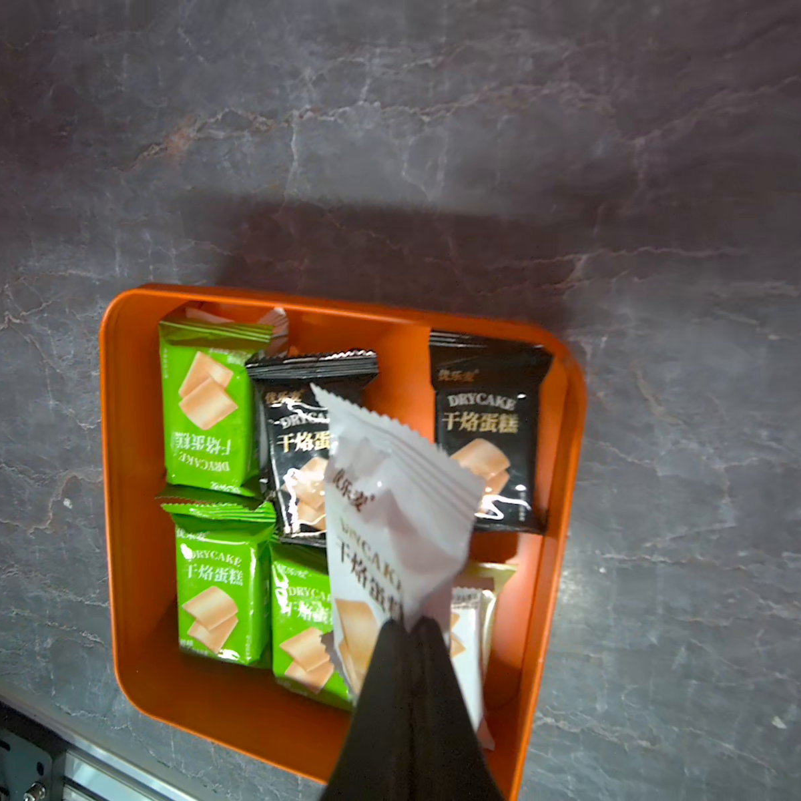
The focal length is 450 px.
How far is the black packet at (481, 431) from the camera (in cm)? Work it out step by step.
Physical size ≈ 4.3 cm
Opposite edges: (435, 429), (537, 434)
Size in the image = √((537 − 435)² + (434 − 429)²) = 102 px
Depth = focal length × physical size / size in the image = 450 × 4.3 / 102 = 19.0 cm
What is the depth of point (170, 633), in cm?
23.6
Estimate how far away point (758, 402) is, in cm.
17.9
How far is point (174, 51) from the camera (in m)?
0.216
